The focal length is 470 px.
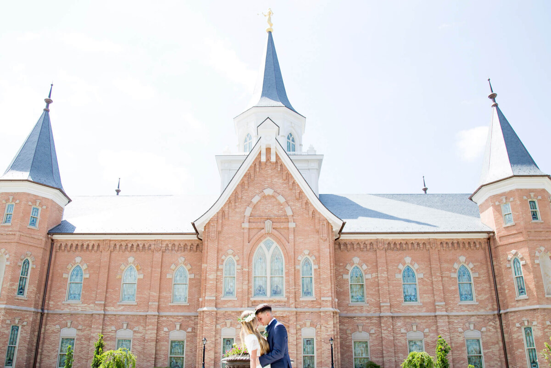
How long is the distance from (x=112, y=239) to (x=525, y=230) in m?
21.2

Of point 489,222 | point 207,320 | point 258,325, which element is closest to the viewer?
point 258,325

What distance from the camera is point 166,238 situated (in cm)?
2502

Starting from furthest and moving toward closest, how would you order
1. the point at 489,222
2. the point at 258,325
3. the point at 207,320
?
the point at 489,222 → the point at 207,320 → the point at 258,325

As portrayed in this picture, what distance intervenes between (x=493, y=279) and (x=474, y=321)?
7.90ft

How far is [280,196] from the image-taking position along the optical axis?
2316 centimetres

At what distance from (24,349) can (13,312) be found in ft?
6.19

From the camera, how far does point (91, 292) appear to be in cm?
2428

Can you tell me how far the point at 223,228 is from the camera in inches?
902

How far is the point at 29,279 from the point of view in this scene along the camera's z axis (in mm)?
23547

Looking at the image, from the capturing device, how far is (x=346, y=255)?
25.0 meters

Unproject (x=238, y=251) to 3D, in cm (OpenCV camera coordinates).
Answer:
(-181, 325, 2253)

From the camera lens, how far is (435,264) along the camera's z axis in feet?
80.7

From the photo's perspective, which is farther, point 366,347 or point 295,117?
point 295,117

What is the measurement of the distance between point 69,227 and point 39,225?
166 cm

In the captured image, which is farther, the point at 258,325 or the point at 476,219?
the point at 476,219

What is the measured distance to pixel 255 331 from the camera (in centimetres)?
660

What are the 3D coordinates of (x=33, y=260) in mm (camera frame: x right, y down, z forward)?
(-12401, 3922, 23938)

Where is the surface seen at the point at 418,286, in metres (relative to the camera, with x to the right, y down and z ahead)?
(7.47, 5.36, 24.38)

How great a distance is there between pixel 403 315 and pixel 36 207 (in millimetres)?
19913

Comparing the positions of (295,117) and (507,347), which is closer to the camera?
(507,347)

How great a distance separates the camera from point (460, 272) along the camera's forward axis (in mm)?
24672

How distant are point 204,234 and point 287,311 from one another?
215 inches
